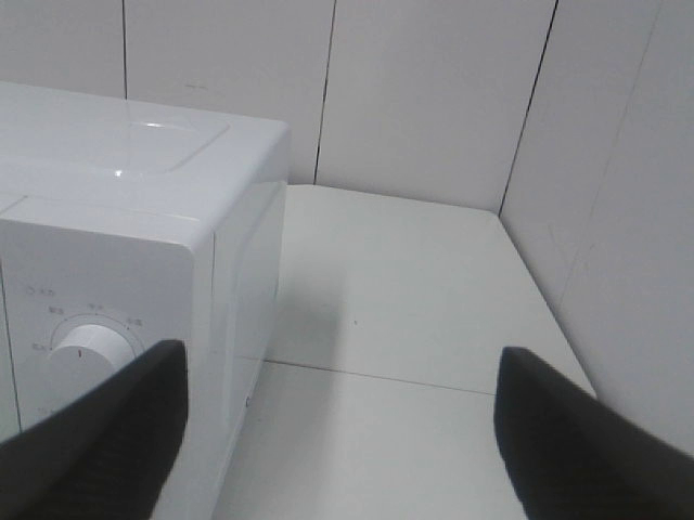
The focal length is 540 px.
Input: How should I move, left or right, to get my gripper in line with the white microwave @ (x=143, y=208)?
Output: Left
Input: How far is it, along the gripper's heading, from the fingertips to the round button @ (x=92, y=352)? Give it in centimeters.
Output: 10.8 cm
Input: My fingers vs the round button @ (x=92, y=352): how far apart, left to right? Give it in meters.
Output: Left: 0.110 m
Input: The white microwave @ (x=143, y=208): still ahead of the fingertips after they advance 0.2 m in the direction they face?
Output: No
